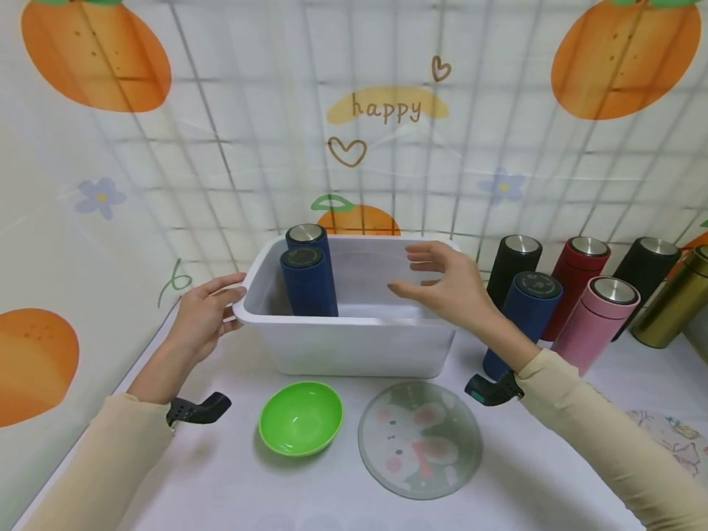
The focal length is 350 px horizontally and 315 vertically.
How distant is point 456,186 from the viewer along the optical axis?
53.6 cm

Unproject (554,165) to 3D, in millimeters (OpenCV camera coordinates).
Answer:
(286, -158, 477)

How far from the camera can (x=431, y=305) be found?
1.238ft

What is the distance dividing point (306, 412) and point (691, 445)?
55.6 centimetres

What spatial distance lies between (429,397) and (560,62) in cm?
53.6

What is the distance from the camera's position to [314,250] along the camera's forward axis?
513 mm

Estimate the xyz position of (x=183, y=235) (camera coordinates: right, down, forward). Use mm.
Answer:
(-305, -60, 675)

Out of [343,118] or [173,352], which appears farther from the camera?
[343,118]

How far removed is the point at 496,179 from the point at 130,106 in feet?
1.702

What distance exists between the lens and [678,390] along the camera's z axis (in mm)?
531

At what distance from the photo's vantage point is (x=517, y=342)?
0.345 m

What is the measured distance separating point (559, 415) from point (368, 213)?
16.46 inches

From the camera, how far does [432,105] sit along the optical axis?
18.04 inches

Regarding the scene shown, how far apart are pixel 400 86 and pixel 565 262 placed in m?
0.385

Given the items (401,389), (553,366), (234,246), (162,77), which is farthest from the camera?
(234,246)

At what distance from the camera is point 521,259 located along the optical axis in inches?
20.84

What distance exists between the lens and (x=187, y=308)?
1.545 ft

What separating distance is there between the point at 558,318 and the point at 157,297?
736mm

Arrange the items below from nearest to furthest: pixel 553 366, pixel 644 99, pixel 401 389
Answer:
pixel 553 366 → pixel 644 99 → pixel 401 389

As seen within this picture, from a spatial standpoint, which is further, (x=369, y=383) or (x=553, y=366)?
(x=369, y=383)

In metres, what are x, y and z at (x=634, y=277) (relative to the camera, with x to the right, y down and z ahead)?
(0.463, 0.023, 0.540)

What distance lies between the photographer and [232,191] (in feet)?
1.942
